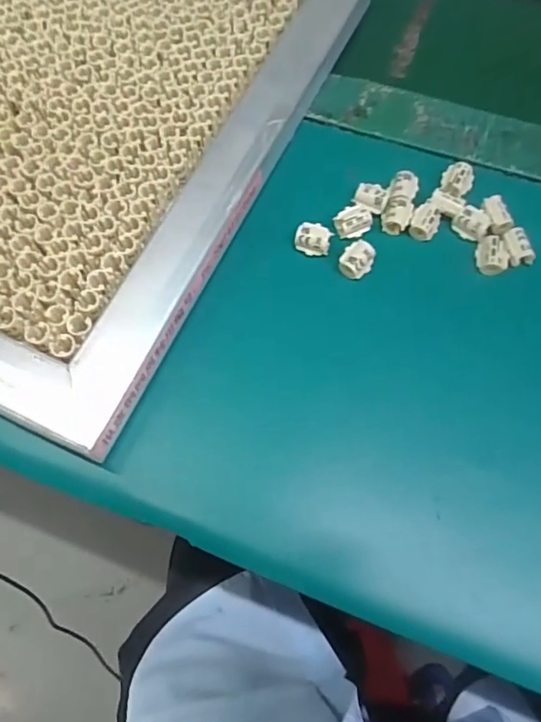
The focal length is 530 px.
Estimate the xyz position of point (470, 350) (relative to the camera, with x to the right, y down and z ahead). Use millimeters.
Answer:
(143, -7, 377)

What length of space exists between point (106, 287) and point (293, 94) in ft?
0.626

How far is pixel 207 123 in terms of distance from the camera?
0.370 meters

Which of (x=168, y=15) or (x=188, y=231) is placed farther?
(x=168, y=15)

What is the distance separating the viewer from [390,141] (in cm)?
38.8

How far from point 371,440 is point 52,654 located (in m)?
0.798

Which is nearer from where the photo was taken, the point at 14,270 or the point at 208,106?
the point at 14,270

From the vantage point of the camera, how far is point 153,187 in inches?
13.72

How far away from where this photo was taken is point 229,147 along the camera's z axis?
0.356 meters

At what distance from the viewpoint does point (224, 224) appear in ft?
1.100

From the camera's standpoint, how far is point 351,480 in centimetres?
40.6

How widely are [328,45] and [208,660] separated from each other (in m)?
0.497

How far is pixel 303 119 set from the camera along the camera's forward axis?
1.293 ft

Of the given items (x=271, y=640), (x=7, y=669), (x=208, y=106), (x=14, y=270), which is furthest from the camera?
(x=7, y=669)

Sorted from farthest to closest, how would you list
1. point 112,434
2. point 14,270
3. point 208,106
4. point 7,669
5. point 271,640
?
point 7,669 > point 271,640 > point 208,106 > point 14,270 > point 112,434

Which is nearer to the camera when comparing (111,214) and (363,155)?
(111,214)

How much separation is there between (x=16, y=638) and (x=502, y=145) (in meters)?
1.027

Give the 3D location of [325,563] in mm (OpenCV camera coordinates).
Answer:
(42, 155, 404)

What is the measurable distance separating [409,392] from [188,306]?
17.7 cm

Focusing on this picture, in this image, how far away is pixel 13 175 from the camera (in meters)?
0.355

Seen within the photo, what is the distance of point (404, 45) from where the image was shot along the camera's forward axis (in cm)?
43.6

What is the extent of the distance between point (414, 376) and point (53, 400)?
0.247 m

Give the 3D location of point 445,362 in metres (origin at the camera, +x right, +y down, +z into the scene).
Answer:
(0.127, 0.001, 0.382)
